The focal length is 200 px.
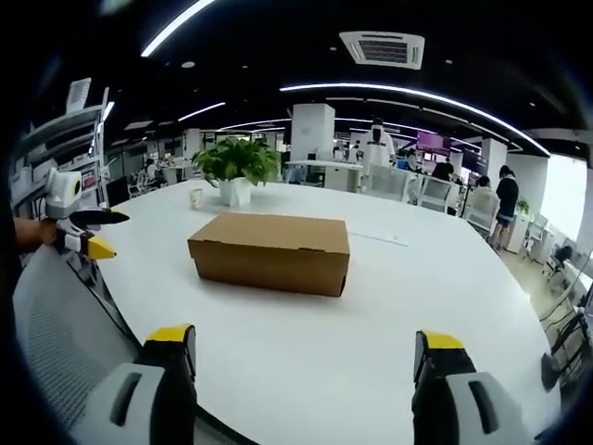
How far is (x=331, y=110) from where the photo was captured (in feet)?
16.168

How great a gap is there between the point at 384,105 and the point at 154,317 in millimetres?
6341

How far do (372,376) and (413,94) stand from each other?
4.964m

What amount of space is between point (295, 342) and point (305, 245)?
15.3 centimetres

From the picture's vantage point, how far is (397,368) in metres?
0.202

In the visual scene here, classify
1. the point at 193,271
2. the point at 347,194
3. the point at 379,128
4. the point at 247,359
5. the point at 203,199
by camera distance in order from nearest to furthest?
1. the point at 247,359
2. the point at 193,271
3. the point at 203,199
4. the point at 347,194
5. the point at 379,128

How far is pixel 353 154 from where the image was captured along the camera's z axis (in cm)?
503.8

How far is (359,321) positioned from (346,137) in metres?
6.789

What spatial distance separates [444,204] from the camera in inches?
88.95

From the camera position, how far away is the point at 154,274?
35.2 cm

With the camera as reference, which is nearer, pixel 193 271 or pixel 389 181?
pixel 193 271

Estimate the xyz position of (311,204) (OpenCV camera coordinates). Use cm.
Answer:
(3.5, -15.7, 87.4)

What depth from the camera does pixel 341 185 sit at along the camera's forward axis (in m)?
3.257

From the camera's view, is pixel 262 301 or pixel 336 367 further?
pixel 262 301

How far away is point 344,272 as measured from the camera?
0.314 m

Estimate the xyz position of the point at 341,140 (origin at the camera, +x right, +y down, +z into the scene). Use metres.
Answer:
(1.246, -3.306, 5.873)

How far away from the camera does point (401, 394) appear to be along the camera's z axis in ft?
0.538

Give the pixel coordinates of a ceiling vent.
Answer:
(383, 48)
